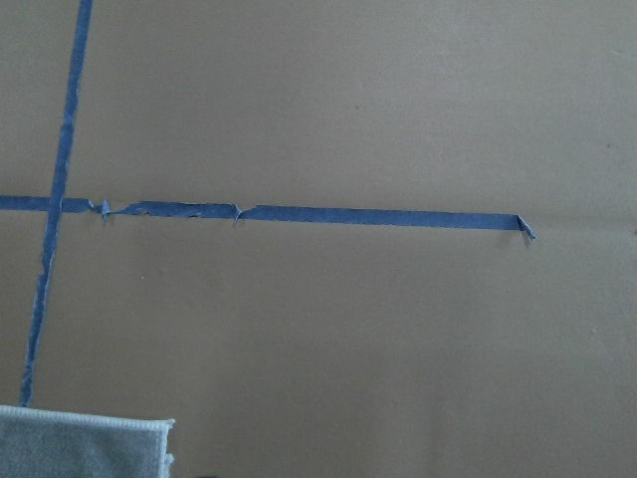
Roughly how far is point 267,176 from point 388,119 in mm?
90

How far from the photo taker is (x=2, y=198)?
321 mm

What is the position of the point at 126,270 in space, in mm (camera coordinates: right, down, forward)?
(-128, 22, 306)

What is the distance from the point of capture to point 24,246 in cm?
31.4

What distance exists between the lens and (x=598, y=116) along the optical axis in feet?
0.986

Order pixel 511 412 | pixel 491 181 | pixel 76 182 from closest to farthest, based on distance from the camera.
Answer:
pixel 511 412 < pixel 491 181 < pixel 76 182

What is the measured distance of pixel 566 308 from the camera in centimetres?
28.2

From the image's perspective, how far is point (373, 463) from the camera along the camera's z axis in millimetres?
275

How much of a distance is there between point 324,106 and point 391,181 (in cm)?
7.0

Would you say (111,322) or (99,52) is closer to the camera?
(111,322)

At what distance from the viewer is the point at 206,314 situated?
297 millimetres

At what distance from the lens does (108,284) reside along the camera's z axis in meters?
0.305

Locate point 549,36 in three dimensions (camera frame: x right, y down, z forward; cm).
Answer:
(15.6, -13.7, 31.2)

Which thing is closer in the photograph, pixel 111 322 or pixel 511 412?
pixel 511 412

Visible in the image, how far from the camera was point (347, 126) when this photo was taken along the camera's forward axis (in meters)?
0.311

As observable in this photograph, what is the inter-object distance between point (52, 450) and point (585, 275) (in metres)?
0.350

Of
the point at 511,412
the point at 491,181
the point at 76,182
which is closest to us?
the point at 511,412

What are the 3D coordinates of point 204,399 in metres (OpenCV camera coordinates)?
(-0.072, 0.102, 0.289)

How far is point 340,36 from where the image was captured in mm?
323

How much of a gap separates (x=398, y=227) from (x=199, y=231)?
132 mm

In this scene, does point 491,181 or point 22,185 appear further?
point 22,185

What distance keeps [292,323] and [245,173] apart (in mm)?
105

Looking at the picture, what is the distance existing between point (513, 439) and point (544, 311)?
7.9 cm
